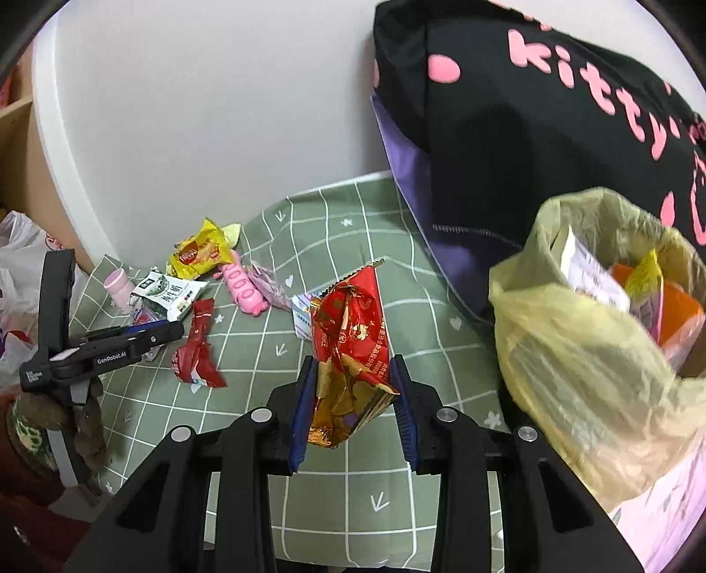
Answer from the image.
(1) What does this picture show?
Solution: A black gripper holds a crumpled red and gold wrapper above a green checked cloth, with other wrappers and small items behind it, an open plastic bag on the right and a second gripper on the left.
(2) What distance separates point [431, 173] from the camera?
Solution: Looks like 24.0 centimetres.
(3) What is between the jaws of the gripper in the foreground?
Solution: A shiny foil wrapper
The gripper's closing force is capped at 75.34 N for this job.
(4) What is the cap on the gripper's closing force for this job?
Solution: 75.34 N
(5) Which one is more in the foreground, point [540, 176] or the red-gold wrapper at pixel [350, 347]?
Solution: Looks like the red-gold wrapper at pixel [350, 347].
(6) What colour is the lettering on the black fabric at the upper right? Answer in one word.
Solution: Pink
(7) How do point [301, 67] and the yellow bag at pixel [573, 352] compare, which is closer to the camera?
Solution: The yellow bag at pixel [573, 352], I think.
